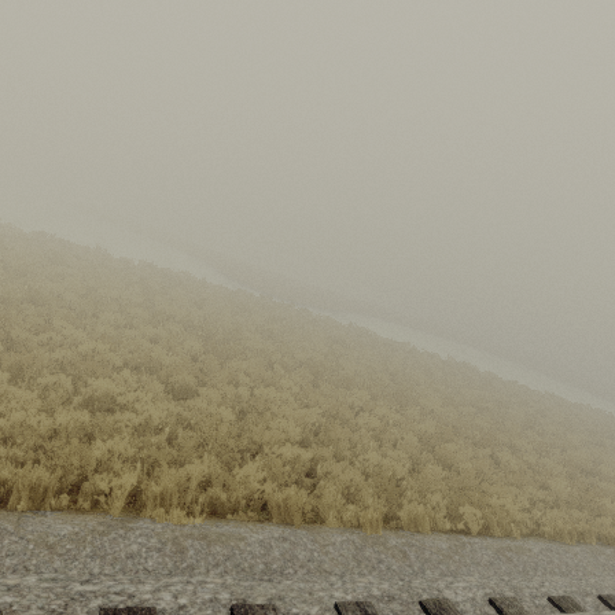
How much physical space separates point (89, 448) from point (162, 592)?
2.96m

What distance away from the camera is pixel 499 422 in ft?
54.8

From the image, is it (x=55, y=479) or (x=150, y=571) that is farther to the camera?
(x=55, y=479)

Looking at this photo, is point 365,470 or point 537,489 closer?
point 365,470

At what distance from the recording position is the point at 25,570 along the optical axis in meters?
3.60

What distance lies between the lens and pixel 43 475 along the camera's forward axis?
4990mm

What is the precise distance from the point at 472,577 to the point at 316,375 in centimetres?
908

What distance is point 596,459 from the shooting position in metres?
15.7

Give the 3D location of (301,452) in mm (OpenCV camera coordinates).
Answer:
(-110, 2669, 7771)

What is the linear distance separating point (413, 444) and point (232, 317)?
435 inches

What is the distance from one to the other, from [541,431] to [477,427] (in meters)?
4.74

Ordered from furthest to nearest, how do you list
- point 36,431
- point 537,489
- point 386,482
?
point 537,489, point 386,482, point 36,431

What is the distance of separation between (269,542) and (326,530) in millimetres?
1126

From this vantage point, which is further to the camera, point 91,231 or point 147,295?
point 91,231

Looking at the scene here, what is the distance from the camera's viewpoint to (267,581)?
423cm

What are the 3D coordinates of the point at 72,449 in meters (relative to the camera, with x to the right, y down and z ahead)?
(-3.00, 1.84, 5.46)

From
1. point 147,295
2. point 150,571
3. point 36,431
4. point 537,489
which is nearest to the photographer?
point 150,571

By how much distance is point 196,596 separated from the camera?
3.71m

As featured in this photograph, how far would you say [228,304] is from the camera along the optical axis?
841 inches

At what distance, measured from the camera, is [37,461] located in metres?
5.79

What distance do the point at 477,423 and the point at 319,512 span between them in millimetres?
10077

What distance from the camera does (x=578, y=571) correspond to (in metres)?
6.66

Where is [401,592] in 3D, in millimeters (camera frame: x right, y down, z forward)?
(1053, 3199, 4617)
